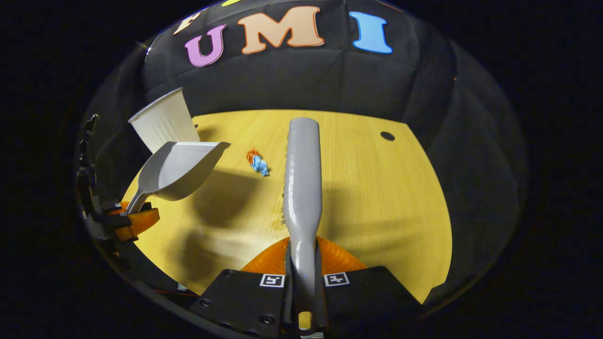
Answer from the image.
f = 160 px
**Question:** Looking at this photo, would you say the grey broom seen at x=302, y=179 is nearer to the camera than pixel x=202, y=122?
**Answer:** yes

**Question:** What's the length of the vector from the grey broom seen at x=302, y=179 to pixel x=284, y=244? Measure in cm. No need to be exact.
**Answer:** 7 centimeters

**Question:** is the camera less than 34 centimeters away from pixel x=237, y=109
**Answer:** no

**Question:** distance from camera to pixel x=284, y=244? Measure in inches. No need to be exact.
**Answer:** 5 inches

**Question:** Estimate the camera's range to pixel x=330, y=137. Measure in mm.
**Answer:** 492 millimeters

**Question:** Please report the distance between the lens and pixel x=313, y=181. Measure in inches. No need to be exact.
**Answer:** 5 inches

